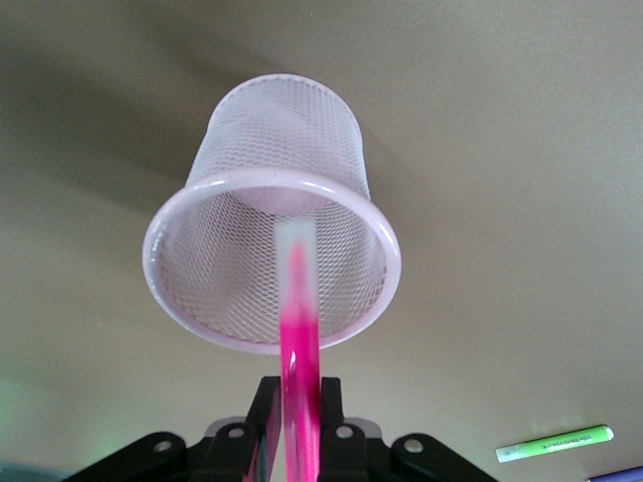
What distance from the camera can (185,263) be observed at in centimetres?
16.4

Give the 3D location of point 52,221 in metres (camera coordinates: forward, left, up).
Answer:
(0.242, 0.161, 0.012)

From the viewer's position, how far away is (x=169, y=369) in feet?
1.15

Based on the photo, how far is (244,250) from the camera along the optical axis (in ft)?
0.68

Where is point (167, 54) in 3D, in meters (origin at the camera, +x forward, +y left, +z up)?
(0.184, 0.069, 0.084)

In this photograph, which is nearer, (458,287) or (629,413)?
(458,287)

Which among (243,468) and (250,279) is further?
(250,279)

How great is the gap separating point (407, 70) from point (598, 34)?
0.09 metres

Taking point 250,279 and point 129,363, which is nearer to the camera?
point 250,279

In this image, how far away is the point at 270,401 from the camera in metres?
0.14

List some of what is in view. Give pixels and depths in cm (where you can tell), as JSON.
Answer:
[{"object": "pink marker", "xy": [299, 337], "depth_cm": 14.3}, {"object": "pink cup", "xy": [195, 216]}]

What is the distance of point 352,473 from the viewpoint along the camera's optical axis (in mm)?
92

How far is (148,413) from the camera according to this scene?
0.40m

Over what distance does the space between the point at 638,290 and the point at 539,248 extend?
104 mm

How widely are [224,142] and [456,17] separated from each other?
11.9 cm

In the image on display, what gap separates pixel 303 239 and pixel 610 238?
0.778 ft

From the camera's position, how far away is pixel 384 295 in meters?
0.15

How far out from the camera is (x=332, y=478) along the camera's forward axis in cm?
9.0
